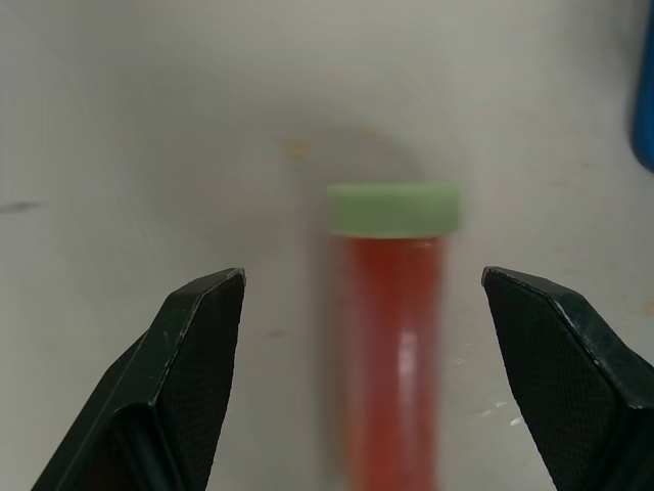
**Camera-to-green cap seen at x=394, y=209 range?**
11.0 centimeters

**I need to know which is nearer the camera, the spot at pixel x=403, y=167 or the spot at pixel x=215, y=347.**
the spot at pixel x=215, y=347

**Which is the more faraway one, the spot at pixel x=560, y=169 or the spot at pixel x=507, y=277?**
the spot at pixel x=560, y=169

